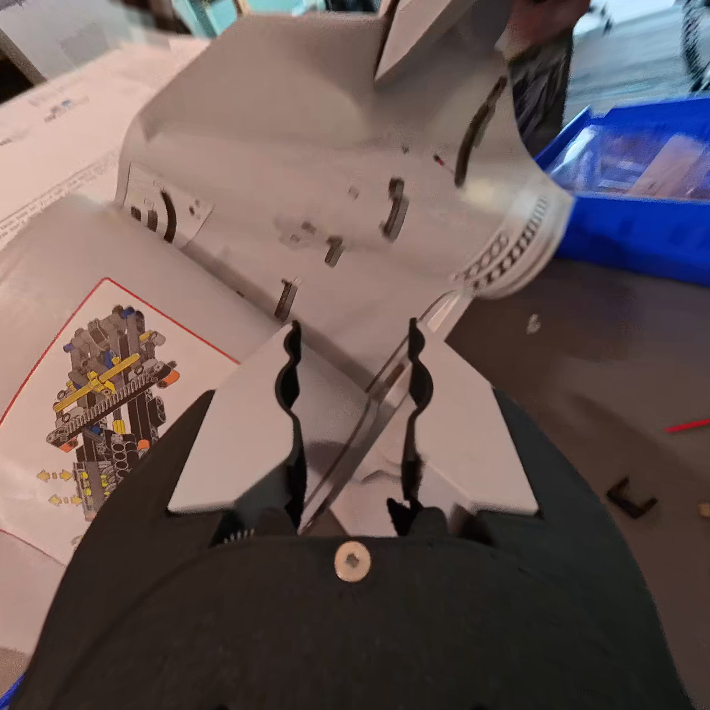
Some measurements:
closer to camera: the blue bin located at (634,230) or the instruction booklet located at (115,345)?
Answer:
The instruction booklet sits closer.
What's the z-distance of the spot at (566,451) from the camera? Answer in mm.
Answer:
It's 289mm away.
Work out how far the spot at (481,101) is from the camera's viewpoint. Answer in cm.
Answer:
Approximately 16.5cm.
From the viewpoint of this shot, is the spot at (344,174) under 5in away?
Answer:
no
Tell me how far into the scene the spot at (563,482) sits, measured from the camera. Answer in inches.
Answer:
It's roughly 2.6in from the lens.
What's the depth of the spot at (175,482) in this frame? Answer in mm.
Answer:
Estimated at 65mm.
